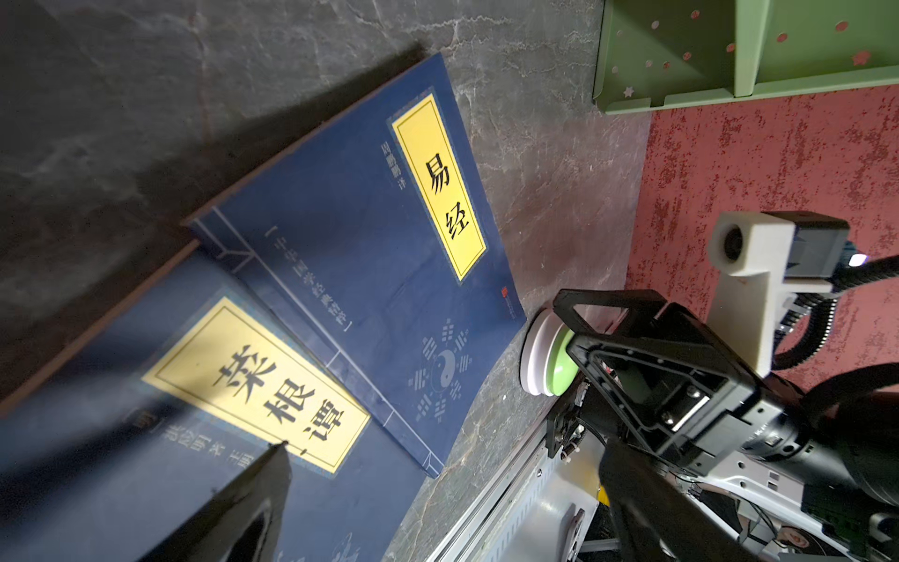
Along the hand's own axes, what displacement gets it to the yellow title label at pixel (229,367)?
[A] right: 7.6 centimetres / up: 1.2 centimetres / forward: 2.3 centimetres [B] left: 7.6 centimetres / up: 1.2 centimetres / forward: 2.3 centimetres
[B]
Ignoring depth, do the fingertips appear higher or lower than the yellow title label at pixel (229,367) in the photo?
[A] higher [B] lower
[B]
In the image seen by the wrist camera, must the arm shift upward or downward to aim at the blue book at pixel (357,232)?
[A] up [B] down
[A]
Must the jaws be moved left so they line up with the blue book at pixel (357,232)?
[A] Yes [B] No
[A]
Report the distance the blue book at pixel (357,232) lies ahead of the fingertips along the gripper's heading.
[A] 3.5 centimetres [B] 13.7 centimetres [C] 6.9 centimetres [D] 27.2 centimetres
[C]
